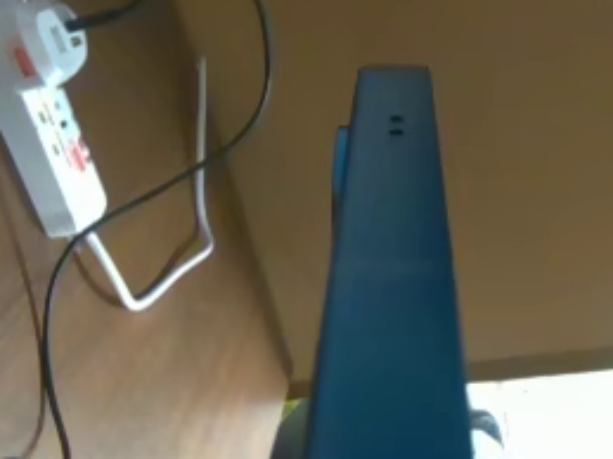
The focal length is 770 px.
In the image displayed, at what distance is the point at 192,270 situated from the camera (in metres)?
0.796

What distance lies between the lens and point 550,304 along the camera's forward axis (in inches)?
37.62

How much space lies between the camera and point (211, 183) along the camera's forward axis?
35.31 inches

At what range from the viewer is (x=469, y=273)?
959 millimetres

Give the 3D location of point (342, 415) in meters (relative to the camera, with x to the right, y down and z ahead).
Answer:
(0.004, 0.020, 0.082)

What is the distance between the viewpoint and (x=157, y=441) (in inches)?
25.64

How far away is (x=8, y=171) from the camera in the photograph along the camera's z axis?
533 mm

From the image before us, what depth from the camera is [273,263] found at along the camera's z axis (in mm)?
1015

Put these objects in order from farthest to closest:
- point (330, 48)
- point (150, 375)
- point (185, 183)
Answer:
point (330, 48), point (185, 183), point (150, 375)

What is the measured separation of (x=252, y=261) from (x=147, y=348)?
32.7 centimetres

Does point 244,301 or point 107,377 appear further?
point 244,301

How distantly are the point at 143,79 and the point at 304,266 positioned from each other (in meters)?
0.336

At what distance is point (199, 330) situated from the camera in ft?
2.579

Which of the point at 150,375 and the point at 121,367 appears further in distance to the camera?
the point at 150,375

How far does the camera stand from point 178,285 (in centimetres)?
75.6

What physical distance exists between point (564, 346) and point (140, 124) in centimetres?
59.6

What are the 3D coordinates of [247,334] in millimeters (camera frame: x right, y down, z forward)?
(-68, 125, 914)

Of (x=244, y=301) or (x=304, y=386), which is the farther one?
(x=304, y=386)

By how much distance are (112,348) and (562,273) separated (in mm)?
568

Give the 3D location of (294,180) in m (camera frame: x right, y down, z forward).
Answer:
(-0.012, -0.057, 0.962)

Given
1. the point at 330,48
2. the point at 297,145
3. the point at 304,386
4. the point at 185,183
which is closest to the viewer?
the point at 185,183

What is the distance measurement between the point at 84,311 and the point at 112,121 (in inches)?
7.39

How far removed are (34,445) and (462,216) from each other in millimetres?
586
